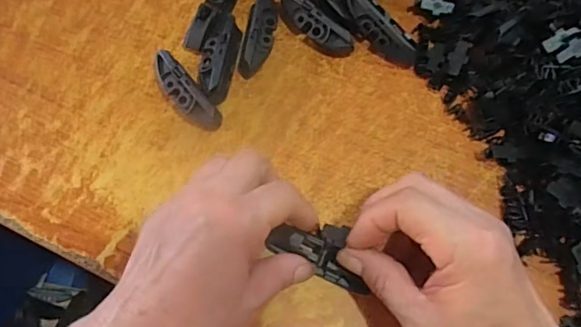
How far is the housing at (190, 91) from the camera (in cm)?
36.0
